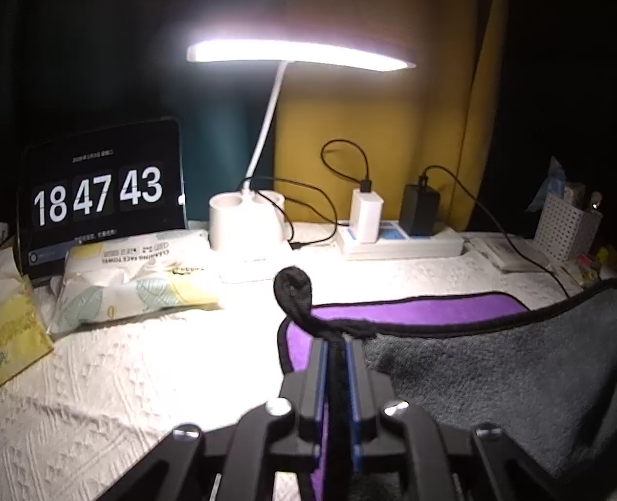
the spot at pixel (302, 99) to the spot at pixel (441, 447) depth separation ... 300mm.
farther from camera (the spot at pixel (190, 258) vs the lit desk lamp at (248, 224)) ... The lit desk lamp at (248, 224).
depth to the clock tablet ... 308mm.
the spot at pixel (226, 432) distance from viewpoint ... 71mm.
